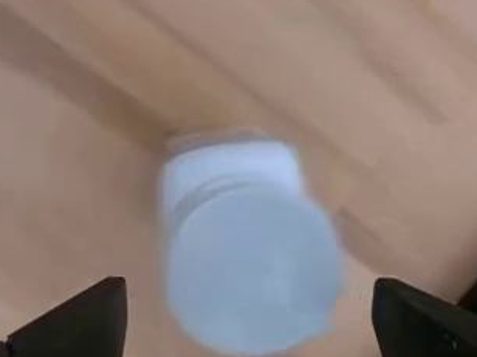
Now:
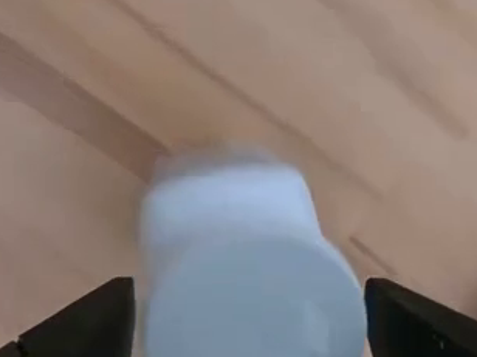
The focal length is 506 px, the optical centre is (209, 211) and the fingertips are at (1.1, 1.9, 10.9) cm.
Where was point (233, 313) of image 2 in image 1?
[241, 254]
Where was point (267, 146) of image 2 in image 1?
[266, 127]
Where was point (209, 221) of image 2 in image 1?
[220, 183]
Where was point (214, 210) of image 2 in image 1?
[220, 178]
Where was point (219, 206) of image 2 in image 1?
[227, 171]
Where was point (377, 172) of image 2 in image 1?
[365, 152]
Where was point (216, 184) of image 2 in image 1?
[224, 155]
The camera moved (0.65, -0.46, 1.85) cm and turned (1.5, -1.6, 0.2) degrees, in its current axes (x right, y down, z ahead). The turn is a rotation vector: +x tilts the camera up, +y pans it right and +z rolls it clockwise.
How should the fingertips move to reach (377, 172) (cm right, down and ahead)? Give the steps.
In image 1: (365, 152)
Lens distortion: small
Corrected for the turn = (365, 152) rotated by (-1.5, 1.6, -0.2) degrees = (380, 164)
Shift in y = 164 - 172 = -8 px, too small to triangulate
Depth ~ 16.9 cm
Right of the camera = (x - centre x) * depth / focal length = (377 - 209) * 16.9 / 506 = 5.6 cm
Down from the camera = (y - centre y) * depth / focal length = (172 - 211) * 16.9 / 506 = -1.3 cm
Offset = (right, down, depth) - fingertips = (5.6, -1.3, 16.9) - (1.1, 1.9, 10.9) = (4.5, -3.2, 6.0) cm
Between the fingers? no
